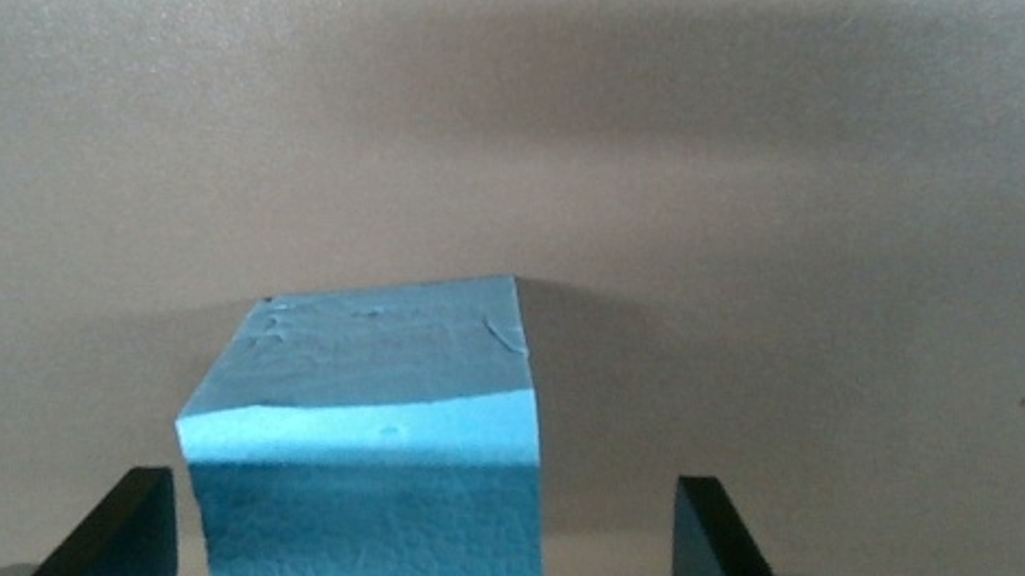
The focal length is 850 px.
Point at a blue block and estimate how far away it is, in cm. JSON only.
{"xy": [358, 434], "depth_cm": 13.8}
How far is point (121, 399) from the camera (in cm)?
20.1
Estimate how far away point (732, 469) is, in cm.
20.7
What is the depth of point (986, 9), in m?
0.19
